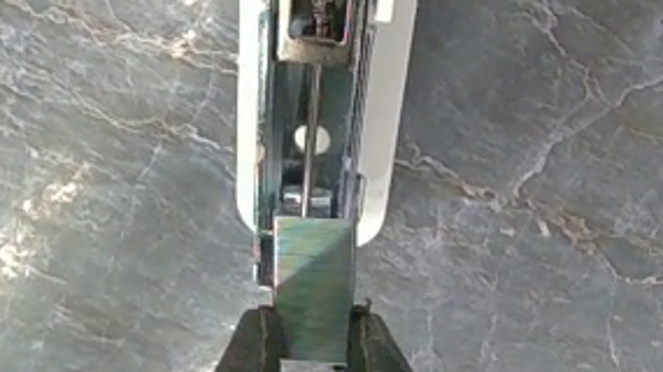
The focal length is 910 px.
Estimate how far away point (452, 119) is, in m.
0.175
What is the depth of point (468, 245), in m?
0.195
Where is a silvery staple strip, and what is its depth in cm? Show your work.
Position in the image: (317, 296)
Edge pixels: (314, 219), (314, 361)
Apparent size = 361 - 219 = 142 px
Real size ≈ 2.3 cm
Distance from the camera = focal length · real size / apparent size = 910 · 2.3 / 142 = 14.7 cm
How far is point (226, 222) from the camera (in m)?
0.197
